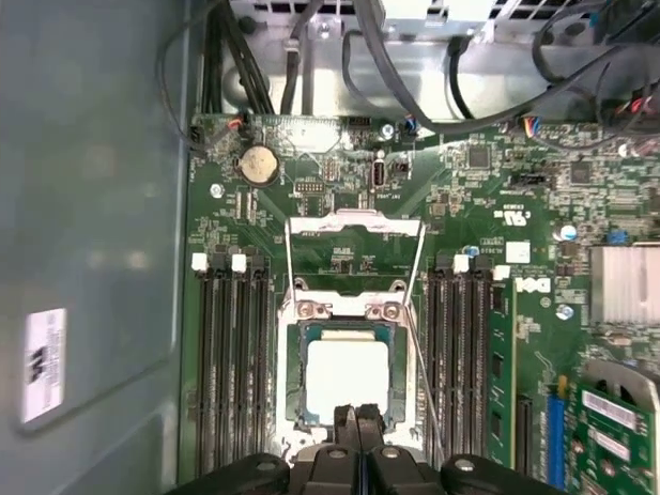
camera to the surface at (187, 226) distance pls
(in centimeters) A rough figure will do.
The range from the camera to the surface at (187, 226) is 24 cm.

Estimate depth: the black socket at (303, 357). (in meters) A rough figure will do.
The camera is separated from the black socket at (303, 357) by 0.23 m.

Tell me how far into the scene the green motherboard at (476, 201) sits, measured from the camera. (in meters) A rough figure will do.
In camera coordinates, the green motherboard at (476, 201) has a depth of 0.24 m.

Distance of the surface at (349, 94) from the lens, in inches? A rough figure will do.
The distance between the lens and the surface at (349, 94) is 10 in.

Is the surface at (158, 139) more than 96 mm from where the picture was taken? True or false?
True

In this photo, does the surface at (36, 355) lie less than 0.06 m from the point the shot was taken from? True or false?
False

